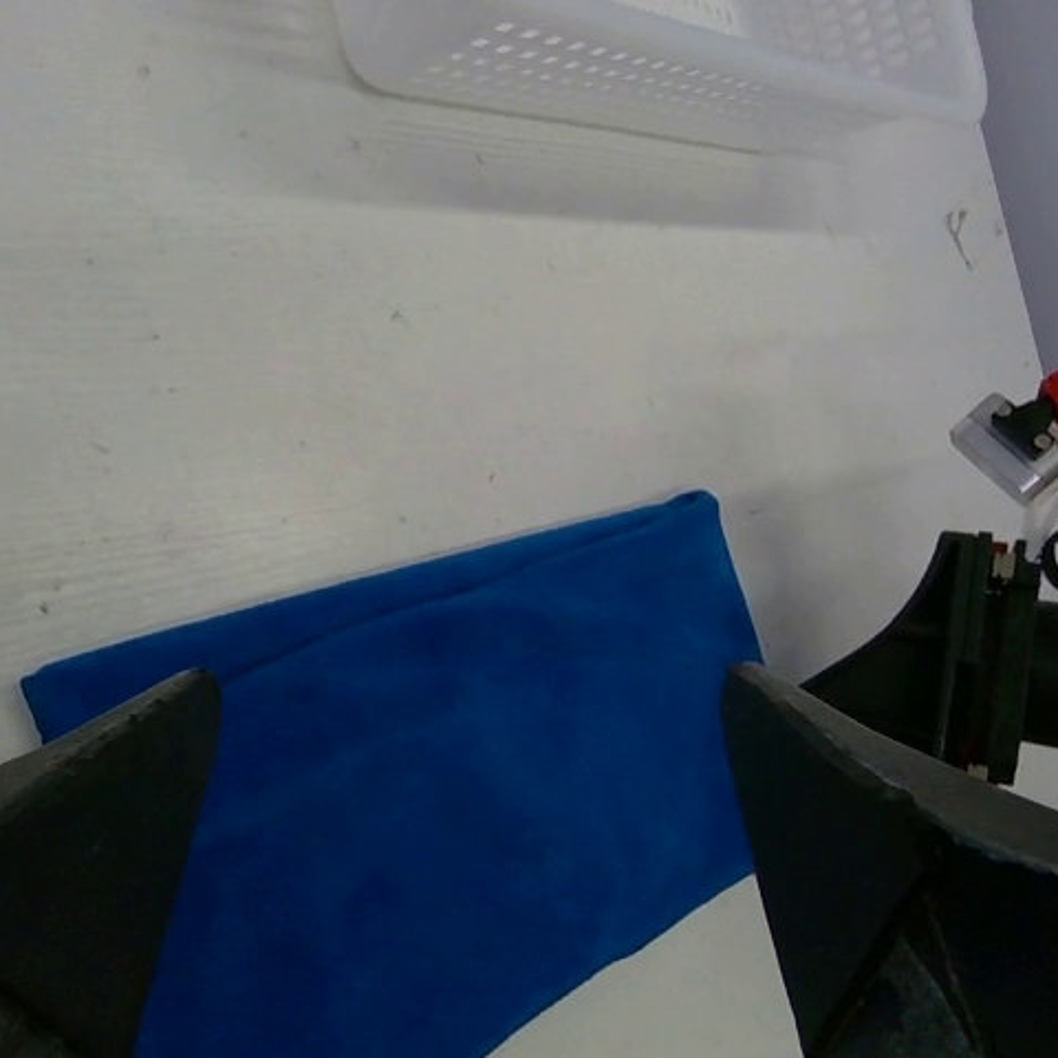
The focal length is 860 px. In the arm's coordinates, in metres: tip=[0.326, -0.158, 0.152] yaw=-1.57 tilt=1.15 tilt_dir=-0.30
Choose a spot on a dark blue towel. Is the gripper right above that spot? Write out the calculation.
Dark blue towel: pixel (472, 794)
Going straight down, the gripper lands at: (226, 697)
Gap right in the picture ≈ 0.088 m
Gap up in the picture ≈ -0.032 m
Picture right, in the arm's axes = (cos(yaw), sin(yaw)) = (cos(-1.57), sin(-1.57)) = (0.001, -1.000)
Picture up, in the arm's axes = (-sin(yaw), cos(yaw)) = (1.000, 0.001)
Move = gap right · picture right + gap up · picture up = 0.088 · (0.001, -1.000) + (-0.032) · (1.000, 0.001) = (-0.032, -0.088) m
Target = tip + move = (0.326, -0.158) + (-0.032, -0.088) = (0.294, -0.246) m
Distance to move = √((-0.032)² + (-0.088)²) = 0.094 m
Lined up (within 0.02 m)? 0.094 ≥ 0.02, so no
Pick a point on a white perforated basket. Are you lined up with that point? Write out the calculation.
White perforated basket: pixel (761, 76)
Going straight down, the gripper lands at: (226, 697)
Gap right in the picture ≈ 0.157 m
Gap up in the picture ≈ 0.234 m
Picture right, in the arm's axes = (cos(yaw), sin(yaw)) = (cos(-1.57), sin(-1.57)) = (0.001, -1.000)
Picture up, in the arm's axes = (-sin(yaw), cos(yaw)) = (1.000, 0.001)
Move = gap right · picture right + gap up · picture up = 0.157 · (0.001, -1.000) + 0.234 · (1.000, 0.001) = (0.234, -0.157) m
Target = tip + move = (0.326, -0.158) + (0.234, -0.157) = (0.560, -0.315) m
Distance to move = √(0.234² + (-0.157)²) = 0.282 m
Lined up (within 0.02 m)? 0.282 ≥ 0.02, so no
